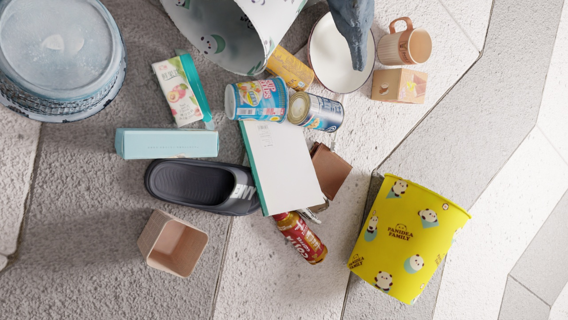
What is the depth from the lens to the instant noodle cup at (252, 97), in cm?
82.3
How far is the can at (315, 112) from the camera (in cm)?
89.8
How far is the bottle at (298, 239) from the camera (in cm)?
93.9
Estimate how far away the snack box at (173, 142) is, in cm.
75.1
